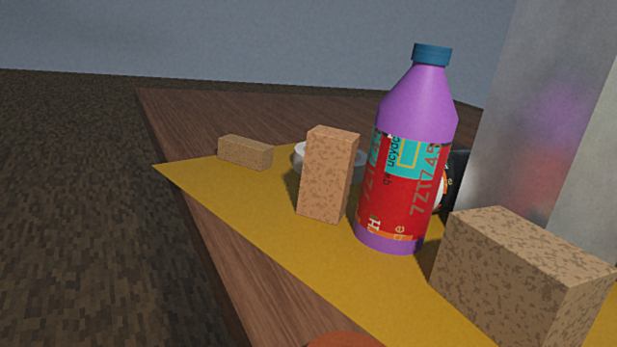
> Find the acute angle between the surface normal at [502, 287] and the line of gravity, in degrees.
90°
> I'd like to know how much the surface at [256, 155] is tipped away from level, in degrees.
90°
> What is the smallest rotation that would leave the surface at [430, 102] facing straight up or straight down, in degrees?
59°
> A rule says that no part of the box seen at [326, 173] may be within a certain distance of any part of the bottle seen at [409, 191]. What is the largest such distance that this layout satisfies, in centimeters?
1.4 cm
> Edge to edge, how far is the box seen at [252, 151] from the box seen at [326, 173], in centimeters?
8.7 cm
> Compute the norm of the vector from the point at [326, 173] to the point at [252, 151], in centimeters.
14.0 cm
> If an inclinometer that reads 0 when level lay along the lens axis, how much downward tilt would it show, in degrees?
21°
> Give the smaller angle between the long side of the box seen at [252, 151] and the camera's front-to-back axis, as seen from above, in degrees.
68°
